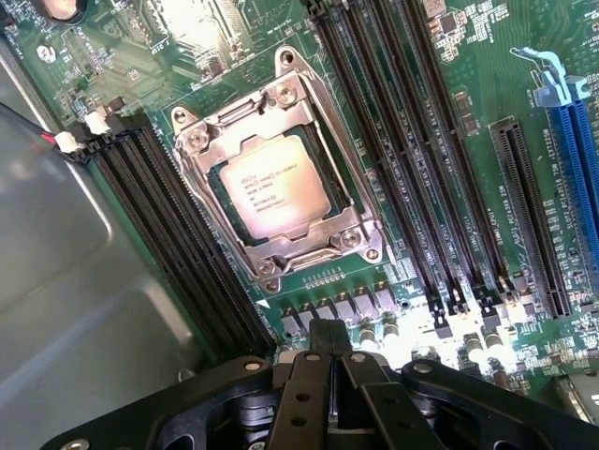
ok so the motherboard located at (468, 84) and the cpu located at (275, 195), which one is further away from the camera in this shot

The cpu

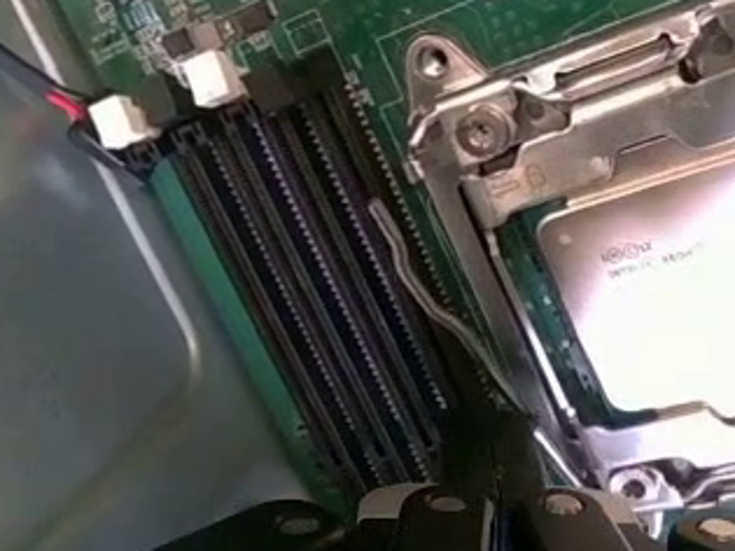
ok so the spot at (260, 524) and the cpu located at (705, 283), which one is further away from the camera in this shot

The cpu located at (705, 283)

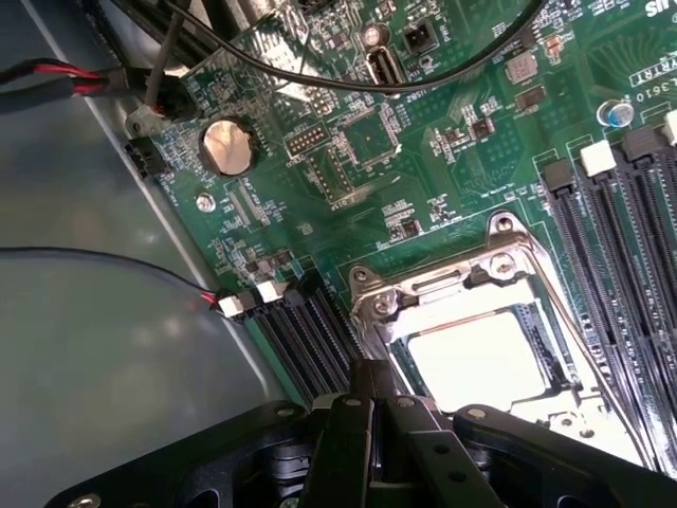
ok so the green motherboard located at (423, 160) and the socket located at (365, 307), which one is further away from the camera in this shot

The socket

